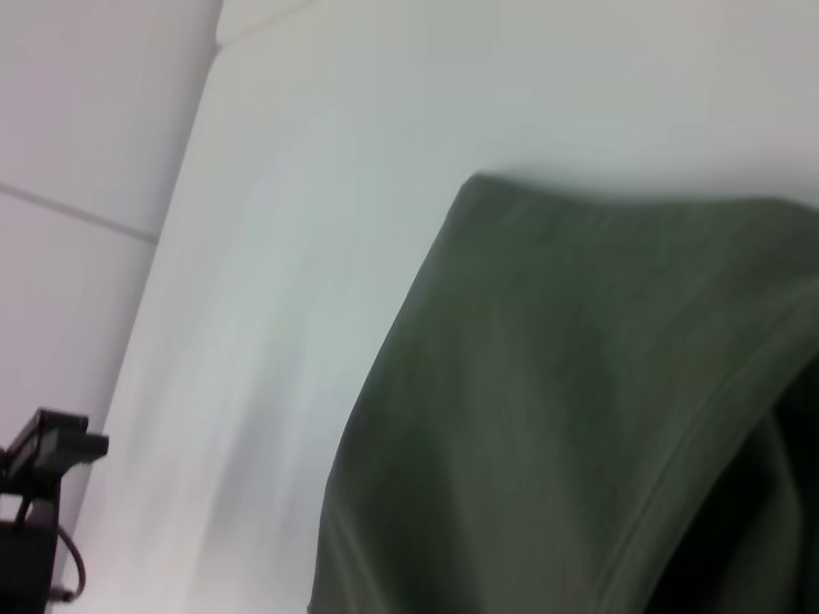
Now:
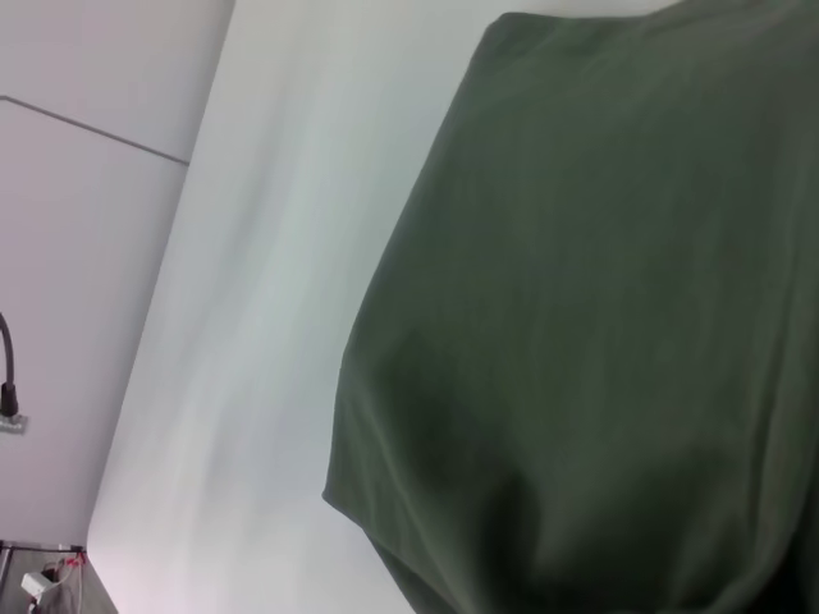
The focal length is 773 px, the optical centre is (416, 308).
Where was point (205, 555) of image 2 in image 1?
out of view
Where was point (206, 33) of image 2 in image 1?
[177, 118]
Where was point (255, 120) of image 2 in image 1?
[228, 215]
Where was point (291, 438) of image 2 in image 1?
[265, 547]
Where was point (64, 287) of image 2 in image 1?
[27, 366]
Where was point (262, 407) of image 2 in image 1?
[235, 511]
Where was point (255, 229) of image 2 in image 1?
[227, 326]
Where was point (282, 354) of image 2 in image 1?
[255, 460]
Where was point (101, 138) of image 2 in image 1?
[70, 220]
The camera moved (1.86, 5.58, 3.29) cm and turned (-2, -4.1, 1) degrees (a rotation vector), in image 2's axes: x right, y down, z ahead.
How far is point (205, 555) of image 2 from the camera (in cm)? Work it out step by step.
In image 1: out of view, so can't triangulate
Estimated depth ≈ 51.8 cm
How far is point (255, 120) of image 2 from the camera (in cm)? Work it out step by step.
In image 1: (228, 215)
Lens distortion: small
Corrected for the turn = (228, 215) rotated by (2, 4.1, -1) degrees = (283, 192)
Parallax in y = 192 − 120 = 72 px
Pixels from centre = 192 − 308 = -116 px
Depth = (focal length × move down − pixels from centre × move ahead) / parallax = (773 × 5.58 − (-116) × 3.29) / 72 = (4313.34 − (-381.64)) / 72 = 4694.98 / 72 = 65.2 cm
